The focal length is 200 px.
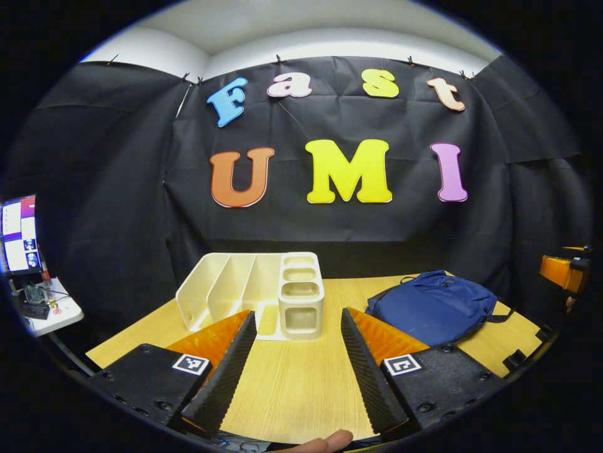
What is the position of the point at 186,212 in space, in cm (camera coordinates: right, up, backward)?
(-54.5, 7.4, -82.6)

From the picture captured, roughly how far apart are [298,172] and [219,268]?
0.512 metres

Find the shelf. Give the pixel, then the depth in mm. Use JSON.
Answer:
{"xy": [257, 292], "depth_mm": 574}

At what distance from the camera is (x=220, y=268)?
0.563 metres

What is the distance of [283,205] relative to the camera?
793 millimetres

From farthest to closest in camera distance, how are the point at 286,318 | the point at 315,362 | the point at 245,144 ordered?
the point at 245,144, the point at 286,318, the point at 315,362

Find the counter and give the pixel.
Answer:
[301, 384]

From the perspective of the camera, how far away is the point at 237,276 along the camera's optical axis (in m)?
0.570

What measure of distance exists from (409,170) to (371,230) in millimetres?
322

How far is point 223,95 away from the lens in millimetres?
797

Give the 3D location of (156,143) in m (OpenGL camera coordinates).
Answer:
(-0.738, 0.481, -0.723)

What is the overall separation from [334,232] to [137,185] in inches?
36.44

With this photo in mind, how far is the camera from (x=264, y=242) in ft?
2.649

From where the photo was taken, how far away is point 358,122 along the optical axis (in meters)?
0.707

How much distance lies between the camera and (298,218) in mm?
790

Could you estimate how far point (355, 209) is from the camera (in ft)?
2.483

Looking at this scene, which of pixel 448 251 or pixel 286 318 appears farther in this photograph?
pixel 448 251

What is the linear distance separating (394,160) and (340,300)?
0.632 m

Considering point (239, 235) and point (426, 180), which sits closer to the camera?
point (426, 180)
